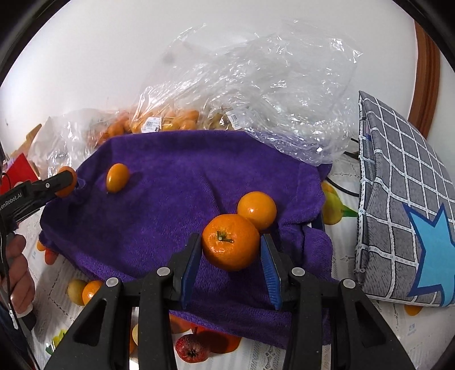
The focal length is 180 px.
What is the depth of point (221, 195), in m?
0.184
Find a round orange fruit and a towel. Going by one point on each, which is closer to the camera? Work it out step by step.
Round orange fruit: pixel (256, 210), depth ≈ 14.0 cm
Towel: pixel (176, 199), depth ≈ 18.8 cm
Comparison: 14.0 < 18.8
Answer: round orange fruit
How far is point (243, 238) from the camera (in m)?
0.107
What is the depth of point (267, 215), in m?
0.140
